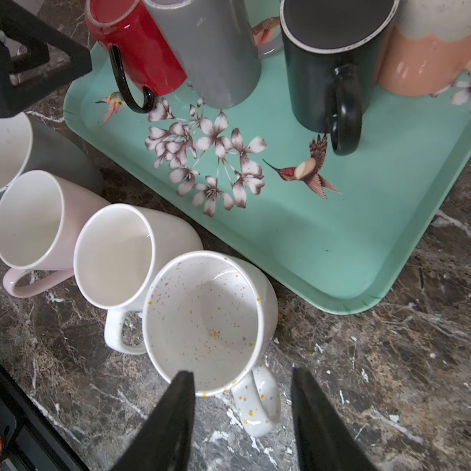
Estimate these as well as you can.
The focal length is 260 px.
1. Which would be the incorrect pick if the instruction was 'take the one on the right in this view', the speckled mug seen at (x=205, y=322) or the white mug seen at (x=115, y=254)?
the white mug
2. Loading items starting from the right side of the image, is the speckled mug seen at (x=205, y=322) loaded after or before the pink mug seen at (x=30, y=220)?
before
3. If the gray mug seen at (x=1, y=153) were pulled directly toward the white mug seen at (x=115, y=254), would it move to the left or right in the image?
right
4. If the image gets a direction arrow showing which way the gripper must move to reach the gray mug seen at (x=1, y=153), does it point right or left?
left
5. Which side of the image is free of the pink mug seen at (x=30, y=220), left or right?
right
